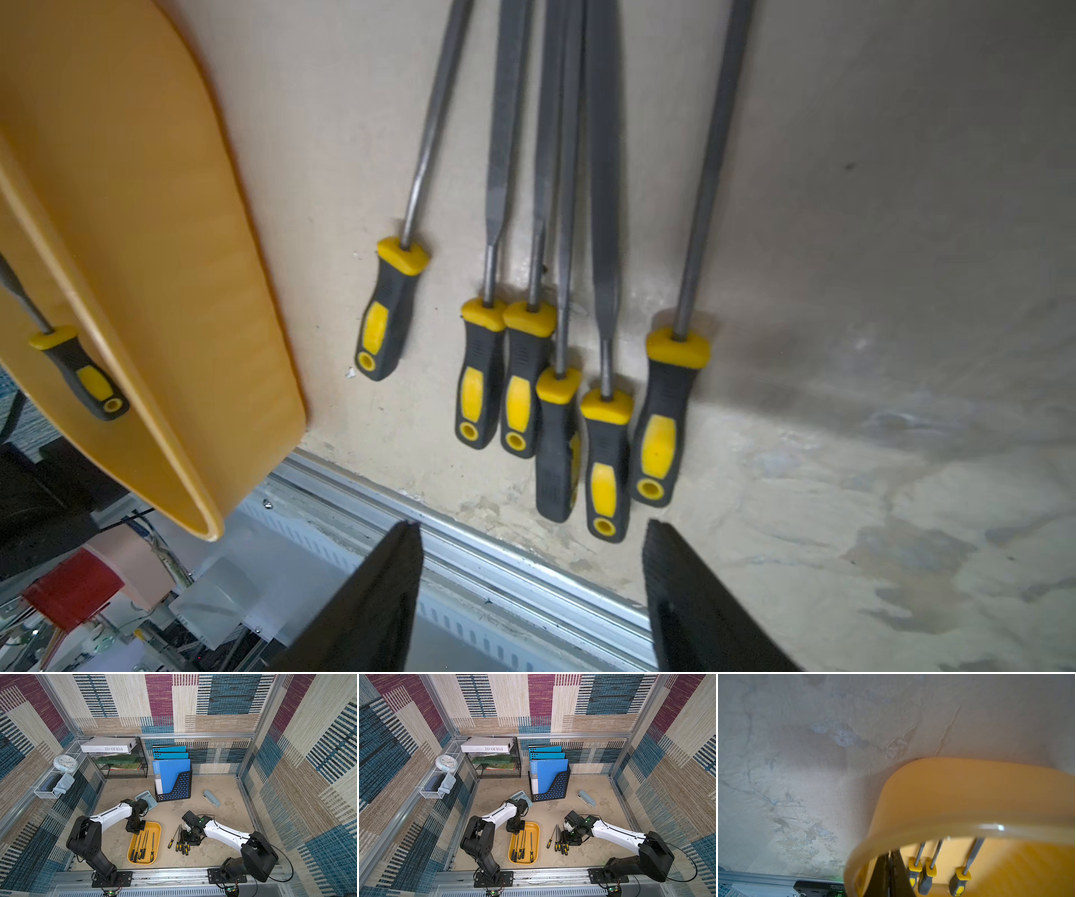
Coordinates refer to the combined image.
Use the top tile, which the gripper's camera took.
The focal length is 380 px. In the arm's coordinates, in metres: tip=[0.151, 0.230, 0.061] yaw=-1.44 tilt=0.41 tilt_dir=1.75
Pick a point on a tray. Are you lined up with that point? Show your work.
Tray: at (147, 234)
Going straight down, the gripper lands at: (583, 437)
Offset right in the image ≈ -0.149 m
Offset up in the image ≈ 0.057 m
Image right, in the arm's axes = (cos(yaw), sin(yaw)) = (cos(-1.44), sin(-1.44)) = (0.130, -0.991)
Image up, in the arm's axes = (-sin(yaw), cos(yaw)) = (0.991, 0.130)
Move = offset right × image right + offset up × image up = -0.149 × (0.130, -0.991) + 0.057 × (0.991, 0.130) = (0.037, 0.155) m
Goal = tip + move = (0.151, 0.230) + (0.037, 0.155) = (0.188, 0.385) m
Distance to move = √(0.037² + 0.155²) = 0.159 m
Lined up (within 0.02 m)? 0.159 ≥ 0.02, so no
